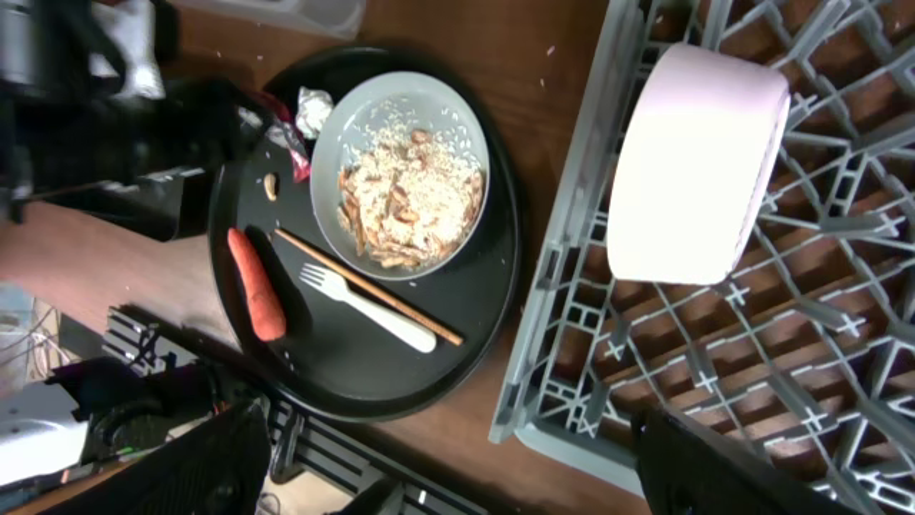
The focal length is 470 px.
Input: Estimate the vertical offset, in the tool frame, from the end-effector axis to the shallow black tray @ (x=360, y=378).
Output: down by 9.2 inches
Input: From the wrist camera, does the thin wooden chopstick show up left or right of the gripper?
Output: left
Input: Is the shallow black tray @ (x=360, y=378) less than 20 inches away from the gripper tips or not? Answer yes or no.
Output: yes
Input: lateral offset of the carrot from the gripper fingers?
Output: left by 7.9 inches
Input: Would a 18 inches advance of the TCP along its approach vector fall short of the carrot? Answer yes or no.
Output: no
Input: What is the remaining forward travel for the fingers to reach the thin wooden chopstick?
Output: about 13.4 inches
